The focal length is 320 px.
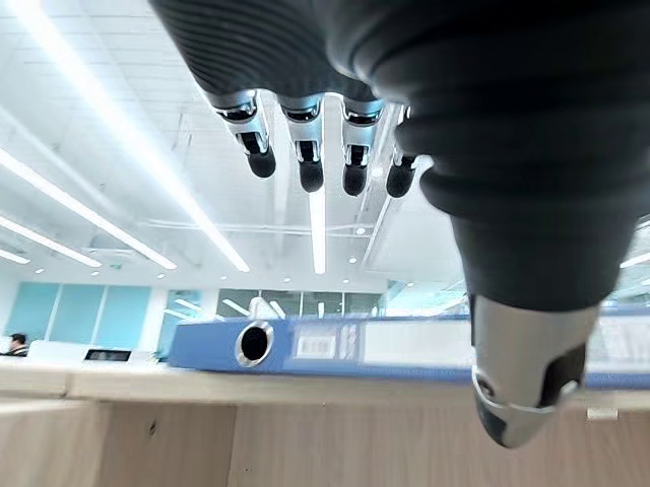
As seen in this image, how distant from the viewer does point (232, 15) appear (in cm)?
6.3

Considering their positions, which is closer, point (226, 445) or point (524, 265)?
point (524, 265)

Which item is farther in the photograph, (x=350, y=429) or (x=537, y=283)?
(x=350, y=429)

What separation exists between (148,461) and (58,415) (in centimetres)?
11.4

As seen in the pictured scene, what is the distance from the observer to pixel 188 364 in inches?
8.78

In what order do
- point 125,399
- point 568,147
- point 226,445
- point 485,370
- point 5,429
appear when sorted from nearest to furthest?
point 568,147, point 485,370, point 5,429, point 125,399, point 226,445

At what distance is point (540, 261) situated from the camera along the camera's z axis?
60mm

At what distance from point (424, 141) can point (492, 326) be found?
0.045m

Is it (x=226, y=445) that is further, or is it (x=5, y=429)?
(x=226, y=445)

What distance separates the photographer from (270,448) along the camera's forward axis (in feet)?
1.655

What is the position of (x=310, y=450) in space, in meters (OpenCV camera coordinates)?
(-0.034, 0.299, 0.503)

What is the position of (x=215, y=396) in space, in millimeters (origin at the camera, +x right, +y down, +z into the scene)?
(-75, 87, 206)

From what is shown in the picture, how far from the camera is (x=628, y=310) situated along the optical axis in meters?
0.159

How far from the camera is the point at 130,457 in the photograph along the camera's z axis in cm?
23.5

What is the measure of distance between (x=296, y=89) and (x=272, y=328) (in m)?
0.144

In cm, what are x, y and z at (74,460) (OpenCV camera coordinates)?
(-15.0, 11.6, 18.5)

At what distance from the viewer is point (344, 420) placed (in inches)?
20.36

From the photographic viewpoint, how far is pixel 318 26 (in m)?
0.064

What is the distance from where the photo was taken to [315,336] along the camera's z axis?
187 millimetres

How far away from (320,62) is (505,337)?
0.256ft

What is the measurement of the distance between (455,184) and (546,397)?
5.5 centimetres

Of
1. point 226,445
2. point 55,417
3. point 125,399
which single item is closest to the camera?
point 55,417

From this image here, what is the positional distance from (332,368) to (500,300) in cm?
12.5
